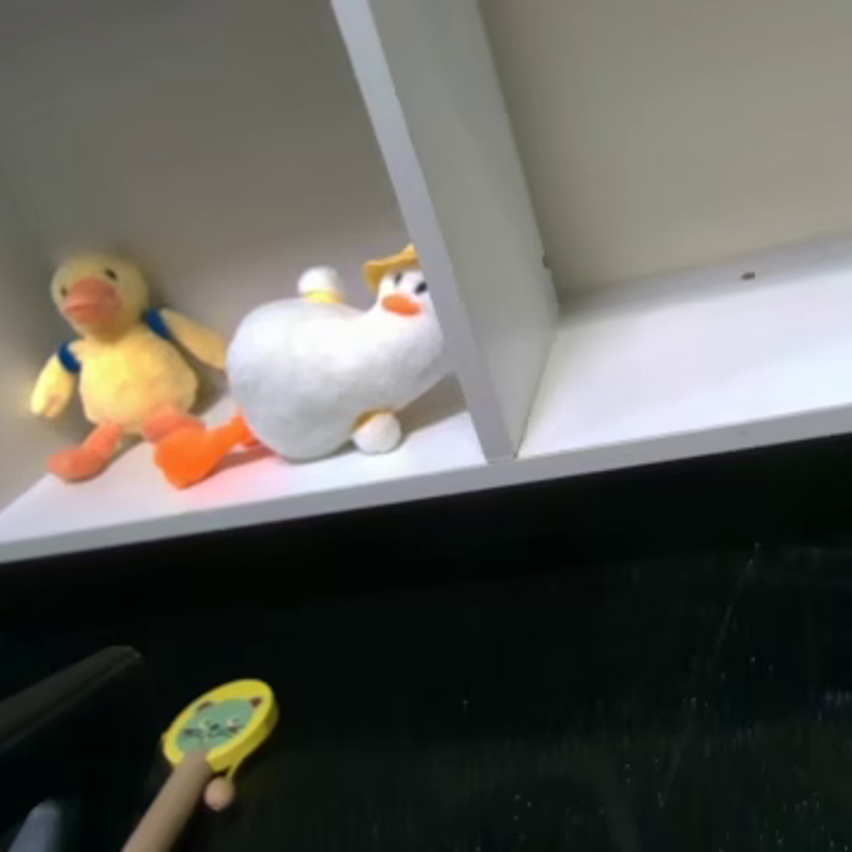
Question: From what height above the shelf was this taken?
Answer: It's 15.6 centimetres up.

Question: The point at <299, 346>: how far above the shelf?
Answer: It's 5.7 centimetres up.

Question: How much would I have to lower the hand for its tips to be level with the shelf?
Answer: The drop is 8.4 centimetres.

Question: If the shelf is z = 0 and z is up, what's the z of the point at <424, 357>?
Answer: Its height is 3.9 centimetres.

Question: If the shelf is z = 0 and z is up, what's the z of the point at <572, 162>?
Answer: It's 7.6 centimetres up.

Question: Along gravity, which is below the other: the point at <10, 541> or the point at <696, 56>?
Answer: It's the point at <10, 541>.

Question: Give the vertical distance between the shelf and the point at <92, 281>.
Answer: It's 9.3 centimetres up.

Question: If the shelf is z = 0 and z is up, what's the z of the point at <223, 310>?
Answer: Its height is 4.9 centimetres.

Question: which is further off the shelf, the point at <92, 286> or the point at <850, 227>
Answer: The point at <92, 286> is higher.

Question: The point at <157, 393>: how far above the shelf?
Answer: It's 2.4 centimetres up.

